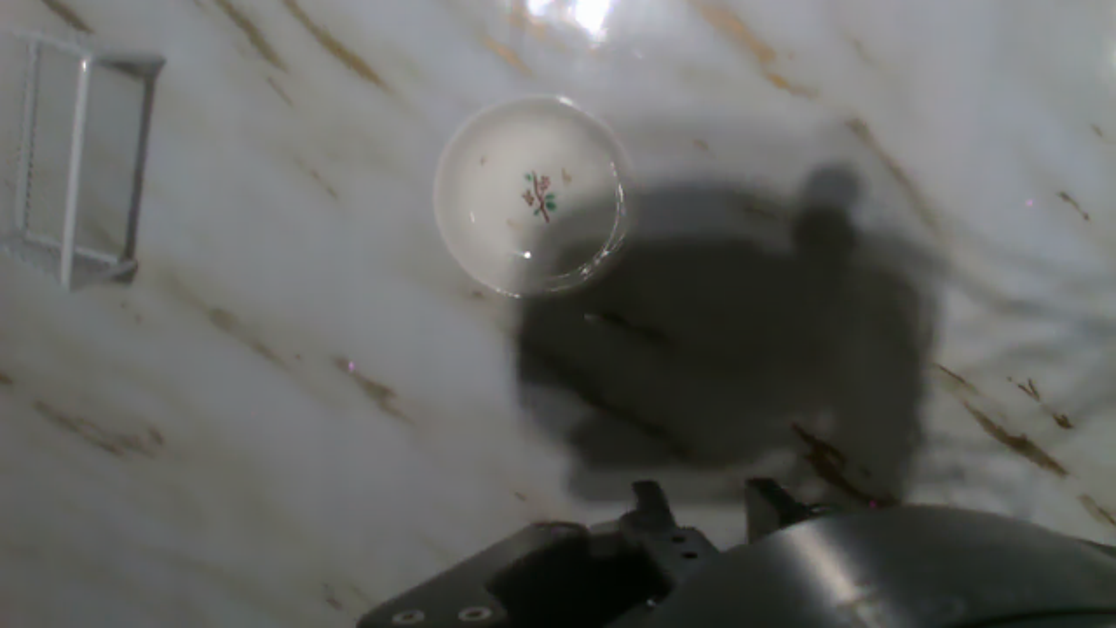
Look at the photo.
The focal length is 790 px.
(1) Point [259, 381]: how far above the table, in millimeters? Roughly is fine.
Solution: 0 mm
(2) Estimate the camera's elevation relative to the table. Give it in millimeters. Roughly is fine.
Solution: 406 mm
